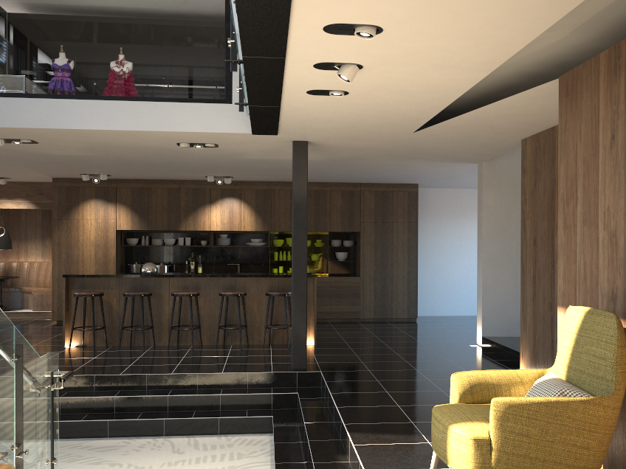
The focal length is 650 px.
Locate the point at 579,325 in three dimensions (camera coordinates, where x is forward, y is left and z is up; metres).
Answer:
(3.78, -1.57, -0.54)

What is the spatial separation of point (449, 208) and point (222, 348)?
21.2 ft

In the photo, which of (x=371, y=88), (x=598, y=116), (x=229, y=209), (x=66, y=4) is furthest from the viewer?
(x=66, y=4)

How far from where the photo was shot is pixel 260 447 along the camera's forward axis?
646 centimetres

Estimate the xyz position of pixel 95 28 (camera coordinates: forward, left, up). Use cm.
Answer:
(3008, 978, 929)

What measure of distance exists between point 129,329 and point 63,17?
81.8ft

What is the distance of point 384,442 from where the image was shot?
4.81 metres

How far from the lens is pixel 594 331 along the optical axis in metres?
3.61

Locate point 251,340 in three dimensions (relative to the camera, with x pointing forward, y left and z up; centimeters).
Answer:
(964, 90, -156)

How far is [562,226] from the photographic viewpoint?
4.61 metres

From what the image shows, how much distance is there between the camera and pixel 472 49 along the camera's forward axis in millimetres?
4104

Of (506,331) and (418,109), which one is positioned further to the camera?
(506,331)

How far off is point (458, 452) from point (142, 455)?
3840 mm

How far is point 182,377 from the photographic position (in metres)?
7.44

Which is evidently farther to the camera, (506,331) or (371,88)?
(506,331)

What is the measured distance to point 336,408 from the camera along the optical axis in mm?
5831

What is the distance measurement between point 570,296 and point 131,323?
6657mm

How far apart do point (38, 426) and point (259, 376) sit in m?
2.74

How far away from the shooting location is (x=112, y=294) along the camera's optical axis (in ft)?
31.2

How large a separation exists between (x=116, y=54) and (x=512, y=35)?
2922 centimetres

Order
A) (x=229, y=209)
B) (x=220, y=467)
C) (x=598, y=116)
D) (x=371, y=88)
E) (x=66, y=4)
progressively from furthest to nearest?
(x=66, y=4), (x=229, y=209), (x=220, y=467), (x=371, y=88), (x=598, y=116)

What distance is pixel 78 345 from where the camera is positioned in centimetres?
947
